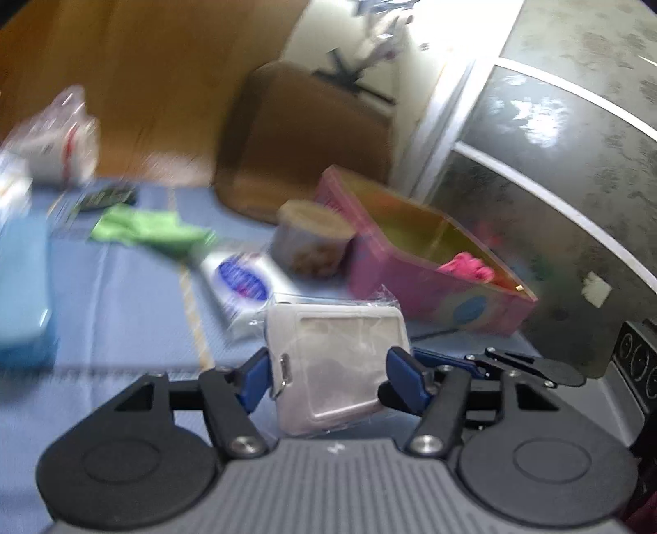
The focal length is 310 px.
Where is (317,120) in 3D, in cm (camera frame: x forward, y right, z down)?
(49.0, -3.2, -27.9)

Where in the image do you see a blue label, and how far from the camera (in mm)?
[242,283], 234 mm

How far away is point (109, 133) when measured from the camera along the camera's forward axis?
1.068 feet

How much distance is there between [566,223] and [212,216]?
2.081 feet

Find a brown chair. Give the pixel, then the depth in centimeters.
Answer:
[307, 135], 49.6 centimeters

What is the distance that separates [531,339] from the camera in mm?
545

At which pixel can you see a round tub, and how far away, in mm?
(312,242), 293 mm

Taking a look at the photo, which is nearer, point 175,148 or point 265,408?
point 265,408

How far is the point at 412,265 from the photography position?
0.277 metres

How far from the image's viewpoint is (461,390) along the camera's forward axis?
80 mm

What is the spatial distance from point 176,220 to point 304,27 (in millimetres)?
398

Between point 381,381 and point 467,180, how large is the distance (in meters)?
0.643

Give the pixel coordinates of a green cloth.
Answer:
[143, 229]

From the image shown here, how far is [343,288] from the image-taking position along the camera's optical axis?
31.6cm

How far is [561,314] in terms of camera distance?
49.4cm

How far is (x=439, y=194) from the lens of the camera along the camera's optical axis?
717 mm

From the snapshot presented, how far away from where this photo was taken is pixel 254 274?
252 millimetres

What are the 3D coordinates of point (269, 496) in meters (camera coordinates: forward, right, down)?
(0.044, -0.012, 0.040)

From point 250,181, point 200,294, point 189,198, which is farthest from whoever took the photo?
point 250,181

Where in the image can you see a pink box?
(414,254)

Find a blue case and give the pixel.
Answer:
[24,283]

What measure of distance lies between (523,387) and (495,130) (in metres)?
0.708

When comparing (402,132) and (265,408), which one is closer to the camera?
(265,408)
